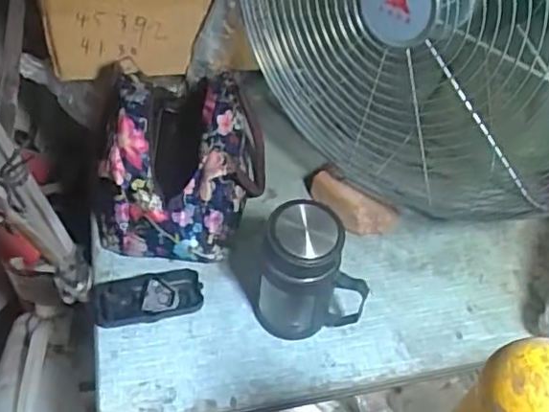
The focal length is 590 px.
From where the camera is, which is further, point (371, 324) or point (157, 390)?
point (371, 324)

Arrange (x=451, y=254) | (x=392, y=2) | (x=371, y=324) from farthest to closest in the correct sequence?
(x=451, y=254) → (x=371, y=324) → (x=392, y=2)

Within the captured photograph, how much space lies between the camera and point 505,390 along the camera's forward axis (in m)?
0.25

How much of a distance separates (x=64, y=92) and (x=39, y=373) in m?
0.40

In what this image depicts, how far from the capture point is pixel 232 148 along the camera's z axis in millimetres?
674

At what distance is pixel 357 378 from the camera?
0.61 meters

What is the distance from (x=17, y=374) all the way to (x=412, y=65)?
0.69 m

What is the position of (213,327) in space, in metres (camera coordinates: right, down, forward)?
(-0.067, 0.132, 0.640)

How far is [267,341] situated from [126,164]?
243mm

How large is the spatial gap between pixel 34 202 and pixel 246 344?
0.860 feet

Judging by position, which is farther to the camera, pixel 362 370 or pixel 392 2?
pixel 362 370

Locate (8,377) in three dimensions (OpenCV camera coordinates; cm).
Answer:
(-38.0, 24.5, 83.2)

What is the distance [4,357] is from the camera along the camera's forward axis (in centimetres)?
86.6

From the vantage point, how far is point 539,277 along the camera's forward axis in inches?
28.33

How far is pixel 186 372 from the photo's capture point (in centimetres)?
59.9

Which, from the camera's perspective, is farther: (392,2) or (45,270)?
(45,270)

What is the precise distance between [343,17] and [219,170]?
20.0 cm

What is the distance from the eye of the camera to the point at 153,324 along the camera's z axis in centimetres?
62.7

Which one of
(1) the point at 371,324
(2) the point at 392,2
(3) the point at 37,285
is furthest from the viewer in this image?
(3) the point at 37,285

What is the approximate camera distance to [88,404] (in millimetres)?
812

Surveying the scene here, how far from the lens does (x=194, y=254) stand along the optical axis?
0.67 metres

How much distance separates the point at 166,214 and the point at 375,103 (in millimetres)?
251

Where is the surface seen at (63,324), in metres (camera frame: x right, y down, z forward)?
(-0.318, 0.178, 0.881)
